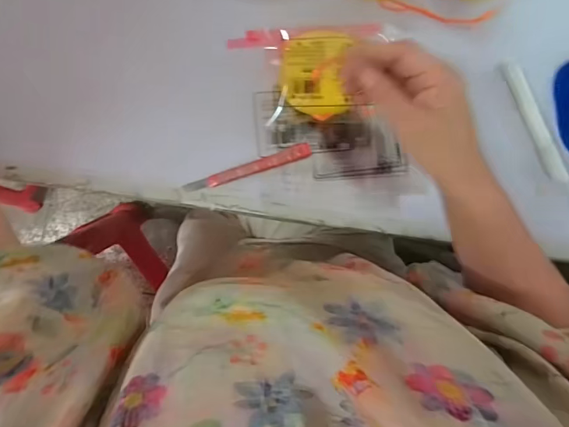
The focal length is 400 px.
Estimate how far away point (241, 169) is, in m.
0.406
